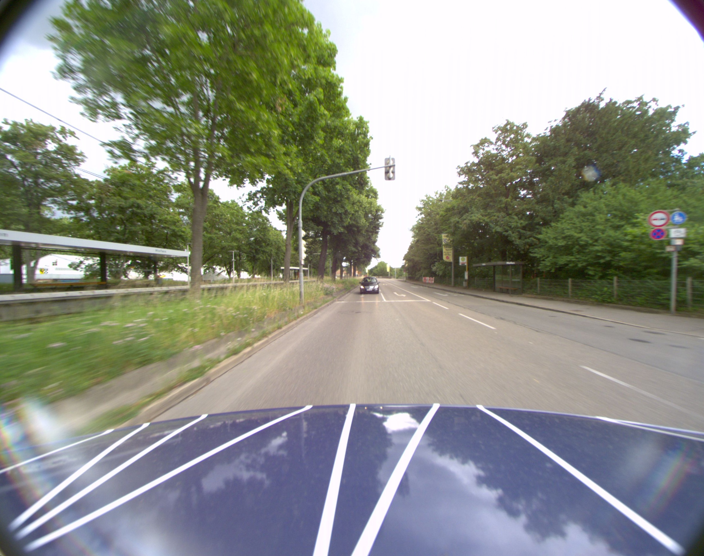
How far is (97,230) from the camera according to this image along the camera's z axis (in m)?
18.0

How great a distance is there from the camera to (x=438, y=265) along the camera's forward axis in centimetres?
3855

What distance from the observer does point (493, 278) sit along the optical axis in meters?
24.6

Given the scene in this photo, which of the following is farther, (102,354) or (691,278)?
(691,278)

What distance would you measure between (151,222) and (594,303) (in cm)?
3098

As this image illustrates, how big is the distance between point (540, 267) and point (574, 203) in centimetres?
517

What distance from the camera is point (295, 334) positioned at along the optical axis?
24.5ft

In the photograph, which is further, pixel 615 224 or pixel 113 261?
pixel 113 261

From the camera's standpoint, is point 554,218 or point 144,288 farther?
point 144,288

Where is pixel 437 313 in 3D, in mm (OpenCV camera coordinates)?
(3570, 1418, 10546)

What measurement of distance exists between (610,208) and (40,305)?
29.0 meters

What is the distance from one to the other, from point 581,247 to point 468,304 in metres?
7.51

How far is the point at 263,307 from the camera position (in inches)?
298

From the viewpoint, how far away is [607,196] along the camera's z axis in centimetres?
1319

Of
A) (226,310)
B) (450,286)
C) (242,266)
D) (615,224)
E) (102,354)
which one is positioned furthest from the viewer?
(242,266)

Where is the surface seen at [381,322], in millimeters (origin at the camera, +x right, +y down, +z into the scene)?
(988, 1497, 8784)

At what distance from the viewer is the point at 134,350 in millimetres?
3288

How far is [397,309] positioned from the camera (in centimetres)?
1212

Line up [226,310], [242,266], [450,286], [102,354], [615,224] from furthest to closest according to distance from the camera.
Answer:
[242,266], [450,286], [615,224], [226,310], [102,354]

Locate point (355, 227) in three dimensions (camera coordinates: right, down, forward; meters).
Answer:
(0.18, -5.23, 24.52)

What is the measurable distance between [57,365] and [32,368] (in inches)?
8.2

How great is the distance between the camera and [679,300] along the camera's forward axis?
8.55m

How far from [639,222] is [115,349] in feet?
56.9
